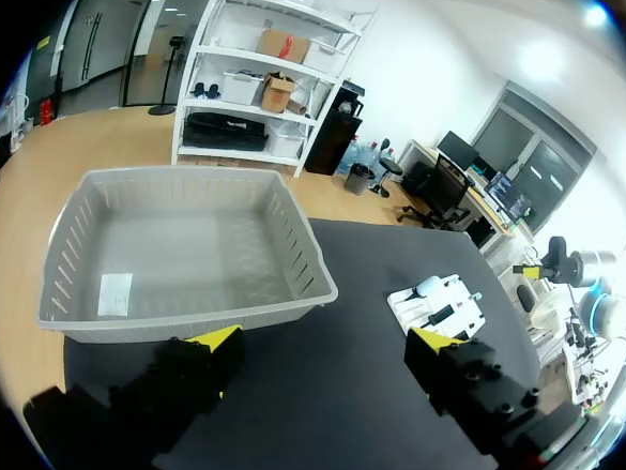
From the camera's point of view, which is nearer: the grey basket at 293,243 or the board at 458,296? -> The grey basket.
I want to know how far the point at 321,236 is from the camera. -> 41.9 cm.
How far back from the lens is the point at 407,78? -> 182.4 cm.
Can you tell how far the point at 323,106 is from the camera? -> 161.3 cm.
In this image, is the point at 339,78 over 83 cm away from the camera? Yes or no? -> Yes.
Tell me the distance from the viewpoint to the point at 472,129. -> 241.3 cm.
